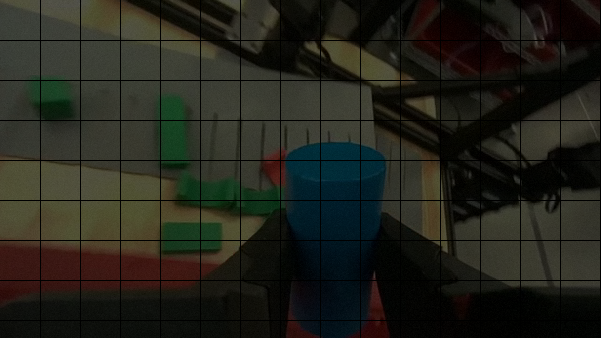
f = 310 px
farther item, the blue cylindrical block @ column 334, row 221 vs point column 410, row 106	Point column 410, row 106
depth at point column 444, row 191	0.559m
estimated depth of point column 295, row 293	0.098m
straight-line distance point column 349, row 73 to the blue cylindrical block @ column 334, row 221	0.511m
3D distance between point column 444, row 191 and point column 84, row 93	0.567m
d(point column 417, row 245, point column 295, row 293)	0.043m
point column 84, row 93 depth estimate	0.341m
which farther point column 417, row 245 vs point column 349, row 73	Point column 349, row 73
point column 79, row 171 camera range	0.307m
